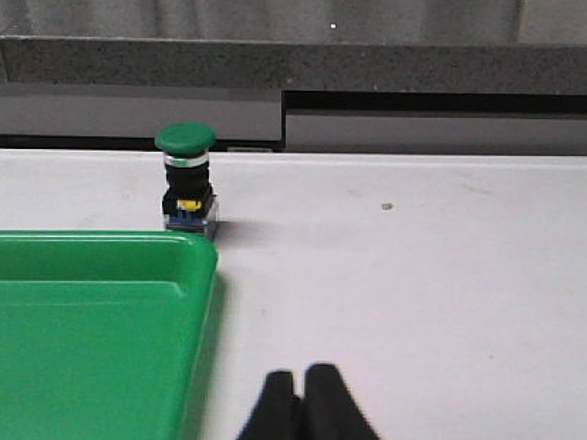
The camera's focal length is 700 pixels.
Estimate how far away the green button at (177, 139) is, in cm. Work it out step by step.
True size ≈ 3.7 cm
Endpoints: (155, 139), (215, 139)
Size in the image = 215 − 155 = 60 px
Distance = focal length × true size ÷ size in the image = 700 × 3.7 ÷ 60 = 43.2 cm
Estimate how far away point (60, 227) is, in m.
0.490
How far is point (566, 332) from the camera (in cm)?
39.6
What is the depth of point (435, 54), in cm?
54.5
